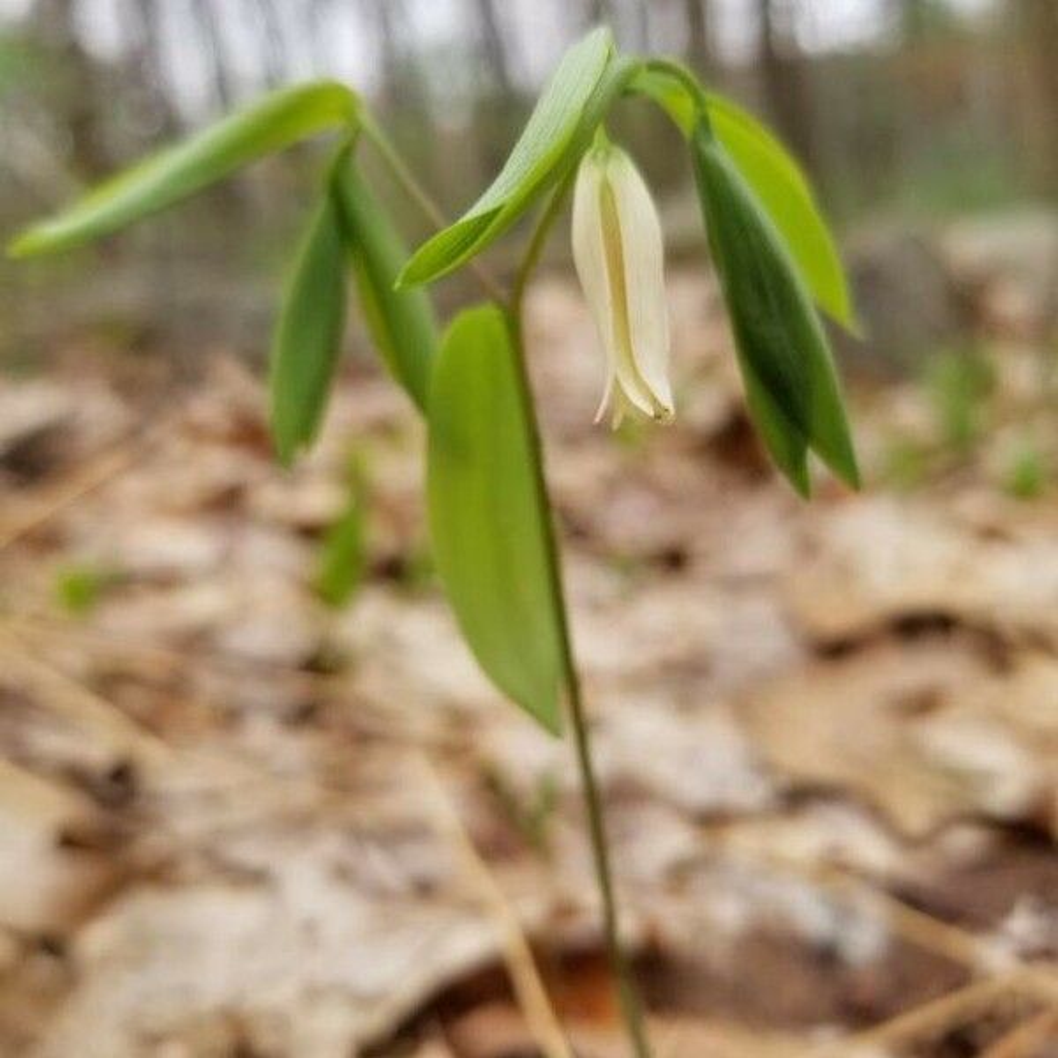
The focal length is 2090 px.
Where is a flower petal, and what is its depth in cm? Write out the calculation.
Position in the image: (642, 277)
Opposite edges: (625, 154), (667, 415)
Span in the image = sqrt((667 - 625)**2 + (415 - 154)**2) = 264 px
Physical span ~ 2.3 cm
Depth = focal length * physical span / span in the image = 2090 * 2.3 / 264 = 18.2 cm
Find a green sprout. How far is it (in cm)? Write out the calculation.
Position in the image: (489, 339)
Opposite edges: (334, 85), (644, 1051)
Span in the image = sqrt((644 - 334)**2 + (1051 - 85)**2) = 1015 px
Physical span ~ 9.8 cm
Depth = focal length * physical span / span in the image = 2090 * 9.8 / 1015 = 20.2 cm
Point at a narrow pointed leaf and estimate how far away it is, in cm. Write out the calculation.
Position in the image: (494, 514)
Opposite edges: (462, 312), (547, 729)
Span in the image = sqrt((547 - 462)**2 + (729 - 312)**2) = 426 px
Physical span ~ 4.2 cm
Depth = focal length * physical span / span in the image = 2090 * 4.2 / 426 = 20.6 cm
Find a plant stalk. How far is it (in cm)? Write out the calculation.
Position in the image: (556, 586)
Opposite edges: (372, 127), (640, 1051)
Span in the image = sqrt((640 - 372)**2 + (1051 - 127)**2) = 962 px
Physical span ~ 9.4 cm
Depth = focal length * physical span / span in the image = 2090 * 9.4 / 962 = 20.4 cm
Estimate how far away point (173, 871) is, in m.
0.259
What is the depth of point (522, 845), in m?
0.283
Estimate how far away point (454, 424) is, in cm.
20.4
